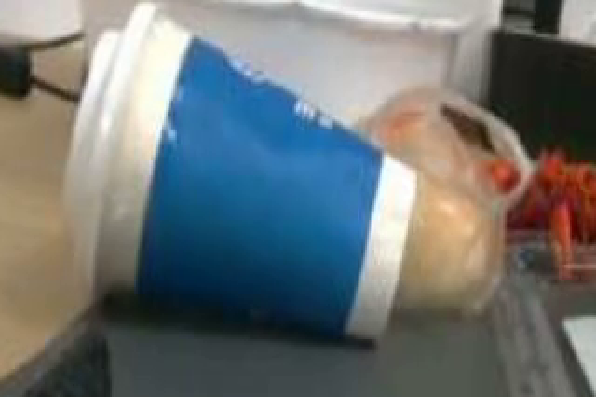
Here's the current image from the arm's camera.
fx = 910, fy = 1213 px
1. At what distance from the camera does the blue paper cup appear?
Around 32.3 cm.
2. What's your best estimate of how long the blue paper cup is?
Around 12.3 cm.
